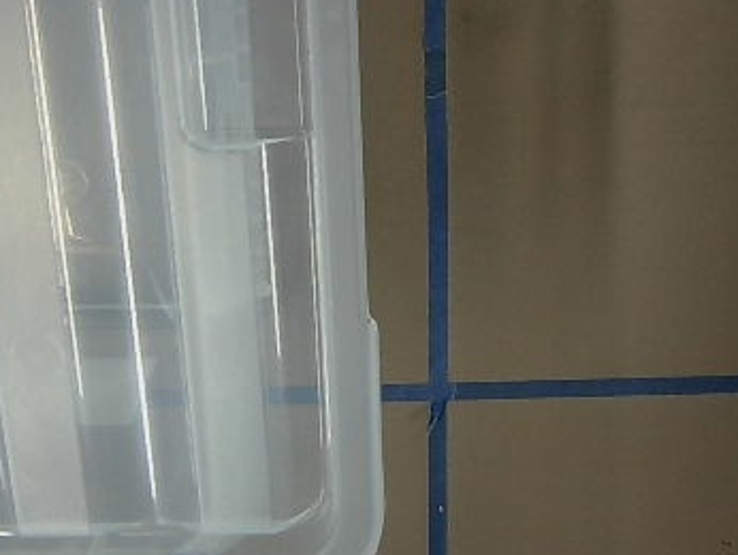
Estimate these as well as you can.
measured distance the surface at (431, 16) to the surface at (408, 90) = 37 millimeters
depth to the surface at (668, 306) = 503 millimeters
the surface at (423, 259) to the surface at (500, 383) straight line = 79 millimeters
farther-by the surface at (408, 90) vs the surface at (355, 513) = 130 millimeters
distance from the surface at (702, 180) to the surface at (355, 513) = 254 millimeters
the surface at (431, 16) depth estimate = 458 millimeters
the surface at (500, 383) z-depth = 520 millimeters
